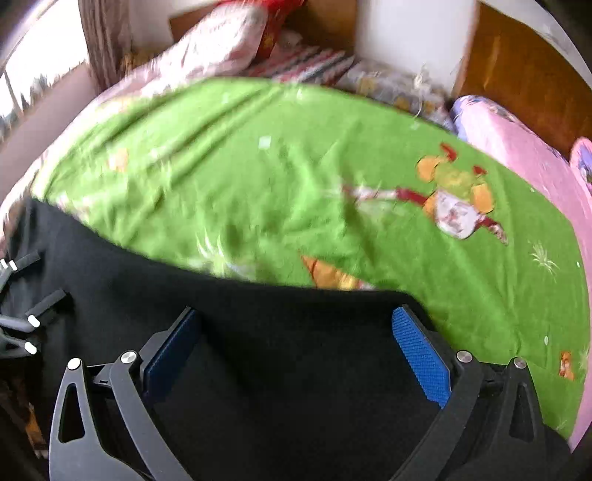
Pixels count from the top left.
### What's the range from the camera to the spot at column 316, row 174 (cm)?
18.7 cm

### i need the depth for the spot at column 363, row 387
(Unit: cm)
9.6 cm

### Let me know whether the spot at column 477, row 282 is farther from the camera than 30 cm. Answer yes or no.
No

